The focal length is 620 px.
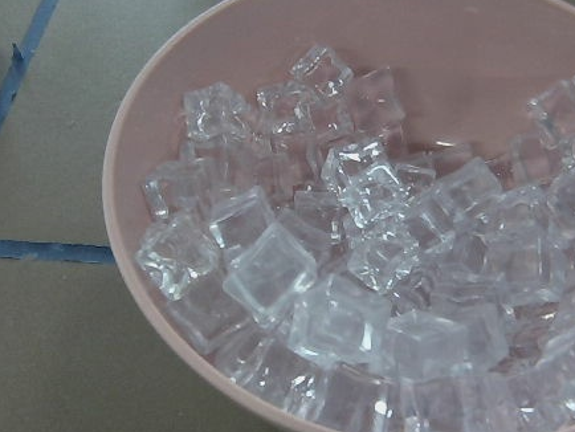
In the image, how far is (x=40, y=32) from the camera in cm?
39.3

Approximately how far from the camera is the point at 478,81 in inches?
10.88

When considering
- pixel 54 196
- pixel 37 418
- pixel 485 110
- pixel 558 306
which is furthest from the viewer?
pixel 54 196

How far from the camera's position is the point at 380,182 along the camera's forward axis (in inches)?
9.49

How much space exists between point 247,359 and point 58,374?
0.12 meters

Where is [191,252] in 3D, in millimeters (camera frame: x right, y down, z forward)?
(-31, 12, 201)

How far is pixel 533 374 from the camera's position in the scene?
0.18 m

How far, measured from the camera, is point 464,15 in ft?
0.86

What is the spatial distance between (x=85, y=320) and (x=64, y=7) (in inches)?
8.77

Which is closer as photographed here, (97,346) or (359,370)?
(359,370)

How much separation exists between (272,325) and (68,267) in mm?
141

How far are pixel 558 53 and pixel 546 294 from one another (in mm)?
104

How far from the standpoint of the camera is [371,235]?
0.23 m

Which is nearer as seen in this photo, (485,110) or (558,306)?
(558,306)

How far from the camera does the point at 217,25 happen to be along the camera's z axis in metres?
0.25

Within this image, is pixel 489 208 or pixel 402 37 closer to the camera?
pixel 489 208

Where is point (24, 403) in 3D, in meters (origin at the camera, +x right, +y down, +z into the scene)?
(-0.108, 0.077, 0.259)

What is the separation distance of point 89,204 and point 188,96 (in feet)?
0.34

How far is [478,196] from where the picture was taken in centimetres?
23.9

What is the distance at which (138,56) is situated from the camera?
1.242 ft

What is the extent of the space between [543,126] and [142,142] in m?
0.16

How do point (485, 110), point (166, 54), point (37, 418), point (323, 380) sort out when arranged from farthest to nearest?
point (485, 110), point (37, 418), point (166, 54), point (323, 380)

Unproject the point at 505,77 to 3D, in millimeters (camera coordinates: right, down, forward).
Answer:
(96, -61, 270)
